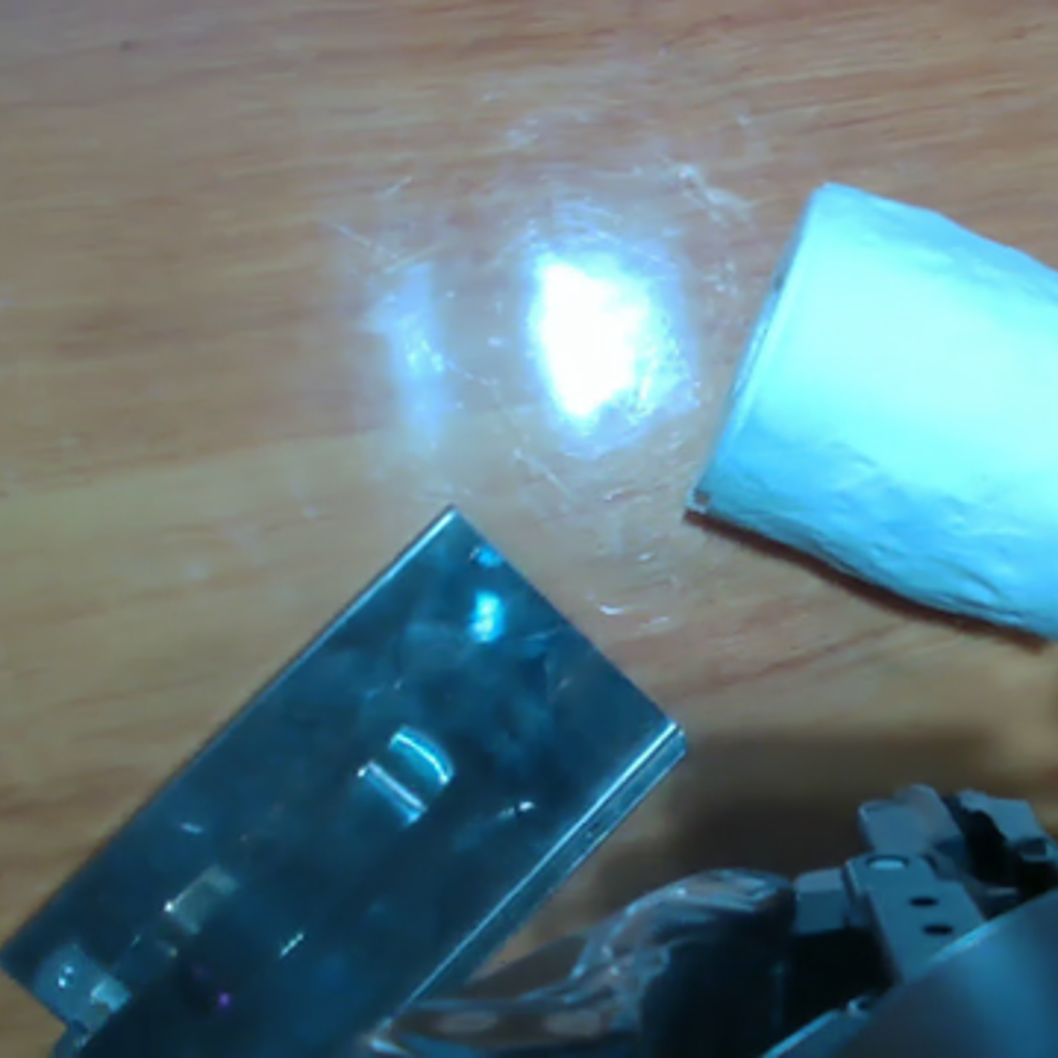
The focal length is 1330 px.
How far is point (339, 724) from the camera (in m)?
0.392
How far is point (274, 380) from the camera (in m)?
0.393
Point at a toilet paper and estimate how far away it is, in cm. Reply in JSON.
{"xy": [965, 430], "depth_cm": 31.9}
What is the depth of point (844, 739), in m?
0.405
